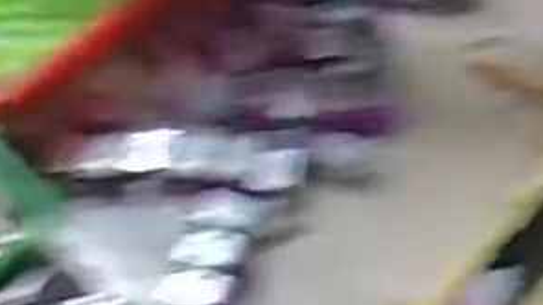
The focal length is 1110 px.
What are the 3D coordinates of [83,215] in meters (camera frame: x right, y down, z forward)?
(-0.082, 0.028, 0.498)

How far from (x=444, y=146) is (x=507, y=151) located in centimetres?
2.9

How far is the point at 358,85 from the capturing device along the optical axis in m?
0.528

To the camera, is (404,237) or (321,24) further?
(321,24)

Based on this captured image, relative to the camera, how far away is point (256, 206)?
1.643ft

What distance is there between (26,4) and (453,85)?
0.216m

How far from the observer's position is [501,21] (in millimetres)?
571

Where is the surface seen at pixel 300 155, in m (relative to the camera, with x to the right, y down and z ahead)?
(0.013, 0.001, 0.507)

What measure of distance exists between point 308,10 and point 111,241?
0.503ft

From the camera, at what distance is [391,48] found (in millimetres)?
546

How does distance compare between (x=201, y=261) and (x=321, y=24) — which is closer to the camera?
(x=201, y=261)

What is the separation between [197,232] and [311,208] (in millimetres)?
53

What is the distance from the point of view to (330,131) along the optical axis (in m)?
0.514

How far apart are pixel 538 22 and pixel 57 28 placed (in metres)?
0.243

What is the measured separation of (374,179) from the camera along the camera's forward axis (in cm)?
50.9

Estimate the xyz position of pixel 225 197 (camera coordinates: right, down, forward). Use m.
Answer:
(-0.020, 0.020, 0.501)

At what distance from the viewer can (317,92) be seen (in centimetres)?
52.8

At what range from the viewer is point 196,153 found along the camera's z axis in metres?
0.513

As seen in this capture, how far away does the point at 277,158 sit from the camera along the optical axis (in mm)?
508

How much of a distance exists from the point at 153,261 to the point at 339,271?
0.081m

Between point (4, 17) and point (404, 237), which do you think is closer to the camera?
point (404, 237)
